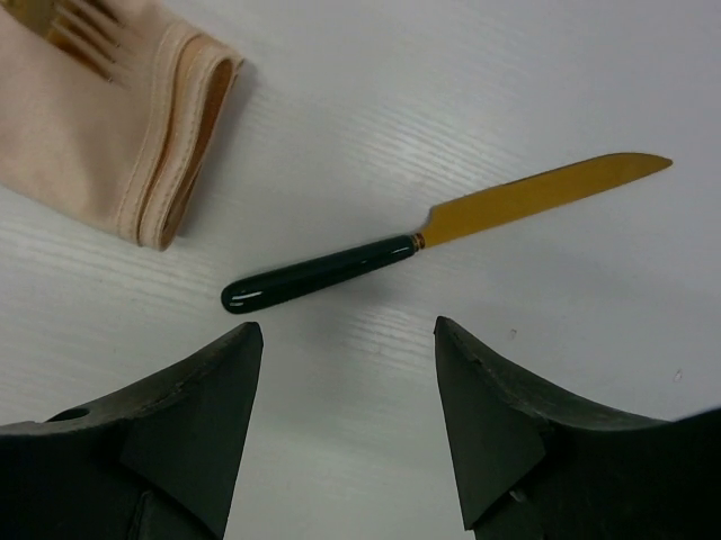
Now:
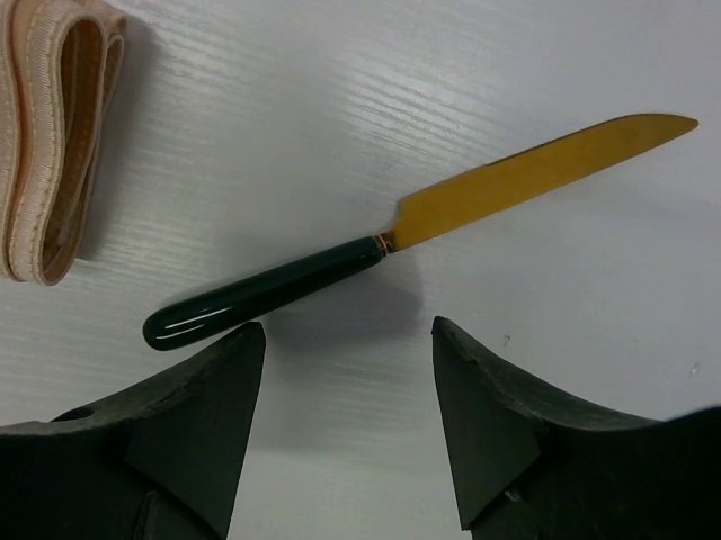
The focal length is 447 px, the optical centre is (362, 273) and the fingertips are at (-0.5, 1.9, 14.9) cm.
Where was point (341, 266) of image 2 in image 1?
[380, 257]
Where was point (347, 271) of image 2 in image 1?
[384, 261]
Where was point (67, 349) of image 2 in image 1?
[159, 307]
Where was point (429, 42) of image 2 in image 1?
[460, 88]
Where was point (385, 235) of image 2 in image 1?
[419, 235]
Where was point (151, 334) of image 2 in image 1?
[226, 300]
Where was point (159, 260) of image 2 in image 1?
[240, 241]
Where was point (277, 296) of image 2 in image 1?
[324, 278]
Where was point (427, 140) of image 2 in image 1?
[455, 162]
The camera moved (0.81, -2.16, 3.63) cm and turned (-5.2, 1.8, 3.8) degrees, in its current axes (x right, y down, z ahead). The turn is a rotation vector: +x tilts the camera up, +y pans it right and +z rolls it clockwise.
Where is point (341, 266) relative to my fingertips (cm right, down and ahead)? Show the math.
In image 1: (380, 257)
Lens distortion: small
Corrected for the turn = (380, 257) rotated by (5.2, -1.8, -3.8) degrees = (364, 215)
Shift in y = 215 - 266 = -51 px
Pixels from centre = 215 - 273 = -58 px
Depth = (focal length * move down - pixels from centre * move ahead) / shift = (447 * (-2.16) - (-58) * 3.63) / (-51) = (-965.52 - (-210.54)) / (-51) = -754.98 / (-51) = 14.8 cm
Right of the camera = (x - centre x) * depth / focal length = (341 - 362) * 14.8 / 447 = -0.7 cm
Down from the camera = (y - centre y) * depth / focal length = (266 - 273) * 14.8 / 447 = -0.2 cm
Offset = (right, down, depth) - fingertips = (-0.7, -0.2, 14.8) - (-0.5, 1.9, 14.9) = (-0.2, -2.1, -0.1) cm
Would the fingertips close on that exact spot? no
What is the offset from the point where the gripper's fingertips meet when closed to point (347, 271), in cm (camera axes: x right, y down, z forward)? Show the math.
In image 1: (384, 261)
Lens distortion: small
Corrected for the turn = (384, 261) rotated by (5.2, -1.8, -3.8) degrees = (368, 219)
Shift in y = 219 - 271 = -52 px
Pixels from centre = 219 - 273 = -54 px
Depth = (focal length * move down - pixels from centre * move ahead) / shift = (447 * (-2.16) - (-54) * 3.63) / (-52) = (-965.52 - (-196.02)) / (-52) = -769.5 / (-52) = 14.8 cm
Right of the camera = (x - centre x) * depth / focal length = (347 - 362) * 14.8 / 447 = -0.5 cm
Down from the camera = (y - centre y) * depth / focal length = (271 - 273) * 14.8 / 447 = -0.1 cm
Offset = (right, down, depth) - fingertips = (-0.5, -0.1, 14.8) - (-0.5, 1.9, 14.9) = (0.0, -2.0, -0.1) cm
Would the fingertips close on that exact spot? maybe
